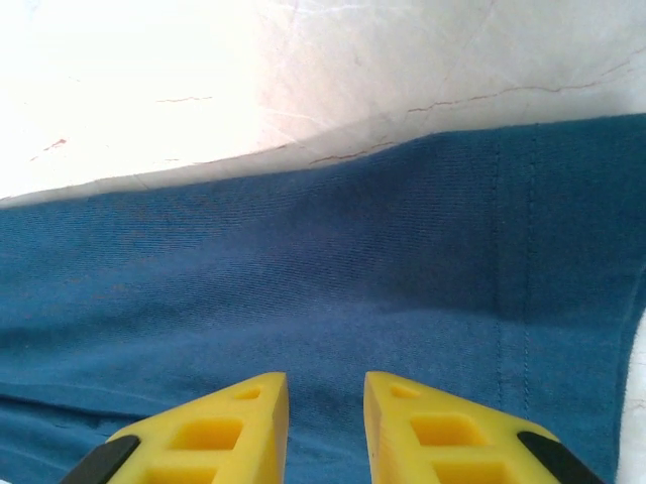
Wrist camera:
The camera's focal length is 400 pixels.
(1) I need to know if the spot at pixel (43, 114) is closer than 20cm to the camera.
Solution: yes
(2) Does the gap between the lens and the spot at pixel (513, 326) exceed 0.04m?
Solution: yes
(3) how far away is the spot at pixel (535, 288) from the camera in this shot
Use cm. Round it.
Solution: 9
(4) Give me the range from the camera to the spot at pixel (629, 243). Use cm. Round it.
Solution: 8
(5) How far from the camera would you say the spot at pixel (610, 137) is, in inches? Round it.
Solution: 3
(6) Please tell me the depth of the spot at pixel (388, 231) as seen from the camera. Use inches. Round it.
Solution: 4
